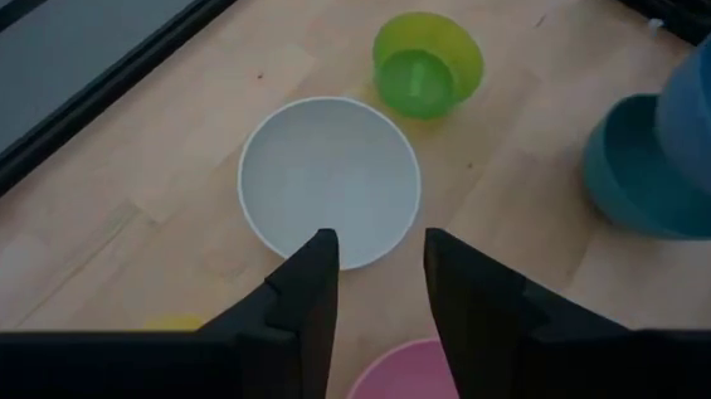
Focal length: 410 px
What is the lime green bowl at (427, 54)'s position relative to the fingertips, in the tool frame?
8.2 cm right, 2.6 cm up and 40.1 cm forward.
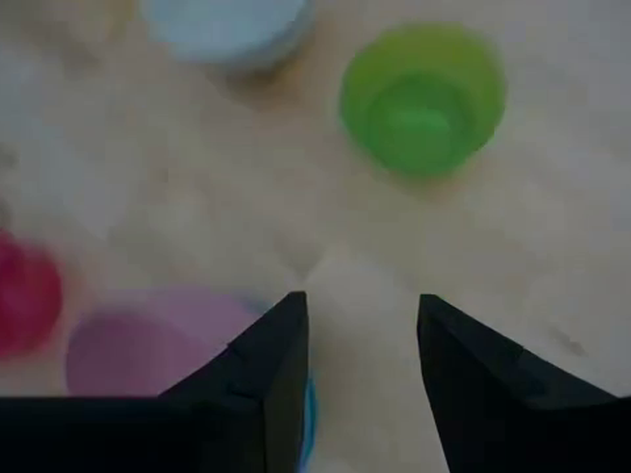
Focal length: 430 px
What is the lime green bowl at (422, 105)'s position relative to the fingertips, in the tool frame?
7.6 cm right, 3.4 cm up and 27.8 cm forward.
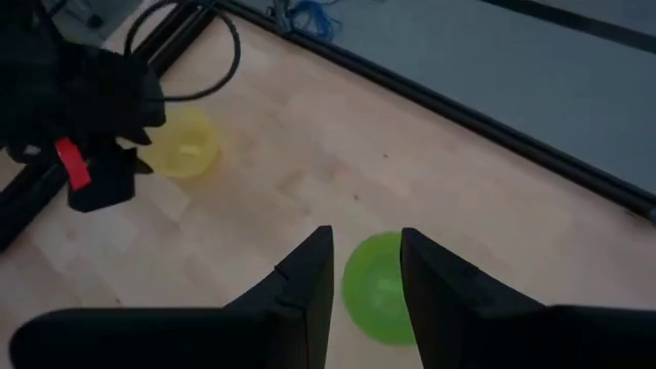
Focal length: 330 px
What is the lime green bowl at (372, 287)'s position relative to the fingertips, in the tool frame?
4.1 cm right, 20.6 cm down and 24.4 cm forward.
